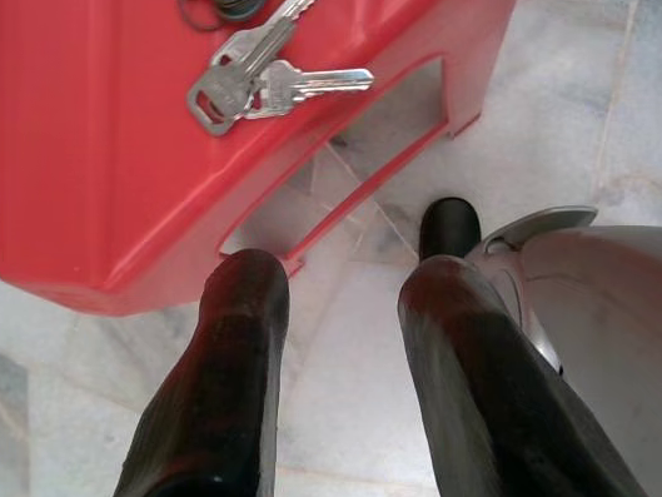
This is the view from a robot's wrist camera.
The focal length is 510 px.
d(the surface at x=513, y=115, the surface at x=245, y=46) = 49.5 centimetres
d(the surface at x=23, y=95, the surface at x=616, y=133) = 60.2 centimetres
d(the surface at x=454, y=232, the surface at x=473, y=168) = 8.4 centimetres
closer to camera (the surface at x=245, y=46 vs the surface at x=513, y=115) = the surface at x=245, y=46
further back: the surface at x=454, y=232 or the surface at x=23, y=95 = the surface at x=454, y=232
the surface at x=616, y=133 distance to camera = 59.4 centimetres
